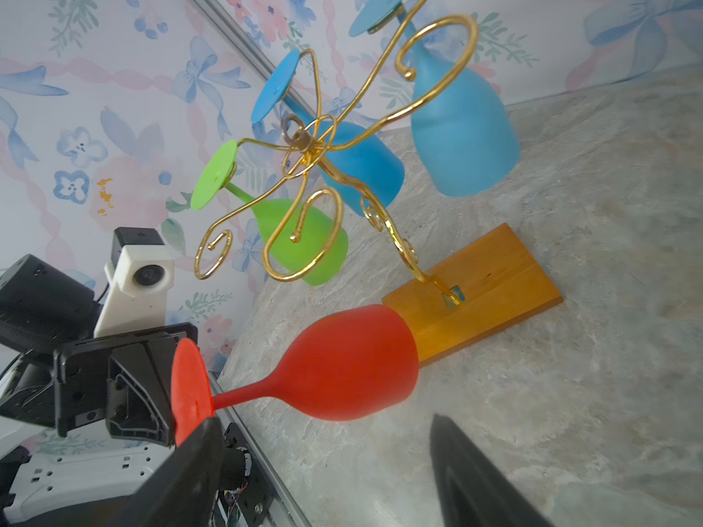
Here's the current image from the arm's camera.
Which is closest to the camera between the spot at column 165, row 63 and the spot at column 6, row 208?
It's the spot at column 6, row 208.
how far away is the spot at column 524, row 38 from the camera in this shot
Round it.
It's roughly 19 inches from the lens.
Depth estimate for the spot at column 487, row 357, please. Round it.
Roughly 16 inches from the viewpoint.
